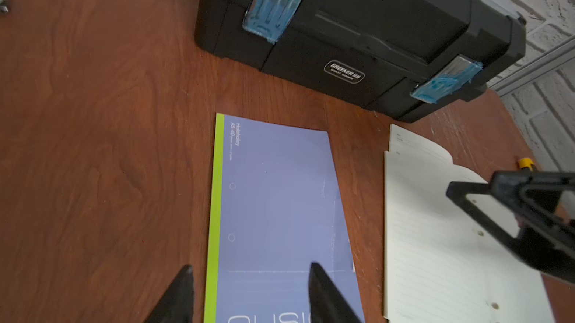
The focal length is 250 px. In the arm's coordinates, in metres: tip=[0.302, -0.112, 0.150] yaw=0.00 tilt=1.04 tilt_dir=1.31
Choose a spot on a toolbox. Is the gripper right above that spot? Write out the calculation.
Toolbox: pixel (343, 0)
Where the gripper would land: (183, 279)
Gap right in the image ≈ 0.107 m
Gap up in the image ≈ 0.235 m
Image right, in the arm's axes = (cos(yaw), sin(yaw)) = (cos(0.00), sin(0.00)) = (1.000, 0.000)
Image up, in the arm's axes = (-sin(yaw), cos(yaw)) = (0.000, 1.000)
Move = gap right × image right + gap up × image up = 0.107 × (1.000, 0.000) + 0.235 × (0.000, 1.000) = (0.107, 0.235) m
Target = tip + move = (0.302, -0.112) + (0.107, 0.235) = (0.409, 0.123) m
Length of the move = √(0.107² + 0.235²) = 0.258 m
Lined up (within 0.02 m)? 0.258 ≥ 0.02, so no
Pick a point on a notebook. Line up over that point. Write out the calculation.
Notebook: pixel (276, 215)
Where the gripper would land: (183, 279)
Gap right in the image ≈ 0.091 m
Gap up in the image ≈ 0.057 m
Image right, in the arm's axes = (cos(yaw), sin(yaw)) = (cos(0.00), sin(0.00)) = (1.000, 0.000)
Image up, in the arm's axes = (-sin(yaw), cos(yaw)) = (0.000, 1.000)
Move = gap right × image right + gap up × image up = 0.091 × (1.000, 0.000) + 0.057 × (0.000, 1.000) = (0.091, 0.057) m
Target = tip + move = (0.302, -0.112) + (0.091, 0.057) = (0.393, -0.055) m
Length of the move = √(0.091² + 0.057²) = 0.107 m
Lined up already (within 0.02 m)? 0.107 ≥ 0.02, so no
